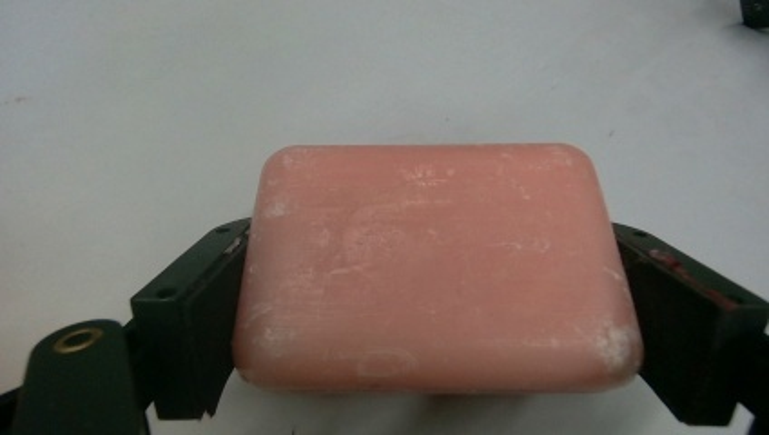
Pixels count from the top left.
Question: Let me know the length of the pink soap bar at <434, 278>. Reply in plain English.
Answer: Around 0.071 metres long.

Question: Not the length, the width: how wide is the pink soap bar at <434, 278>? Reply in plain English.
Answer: Maybe 0.049 metres.

